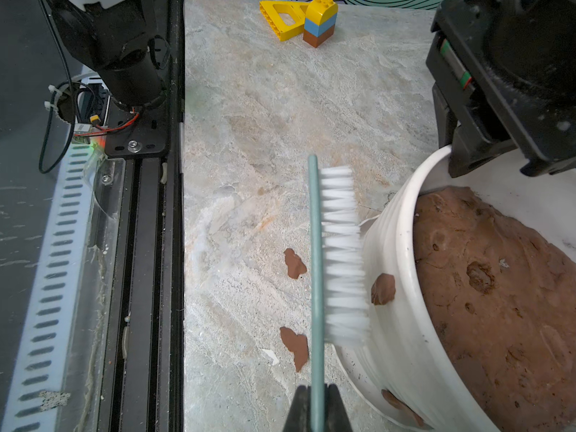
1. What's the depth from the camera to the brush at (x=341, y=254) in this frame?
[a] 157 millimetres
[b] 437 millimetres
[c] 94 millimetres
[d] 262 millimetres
[c]
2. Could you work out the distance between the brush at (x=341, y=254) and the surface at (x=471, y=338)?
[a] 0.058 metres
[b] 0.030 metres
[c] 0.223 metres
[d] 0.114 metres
[d]
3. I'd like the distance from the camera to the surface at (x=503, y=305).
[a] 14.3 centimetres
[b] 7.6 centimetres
[a]
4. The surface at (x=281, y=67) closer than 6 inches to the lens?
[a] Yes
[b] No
[b]
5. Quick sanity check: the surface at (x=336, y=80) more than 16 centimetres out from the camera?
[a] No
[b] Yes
[b]
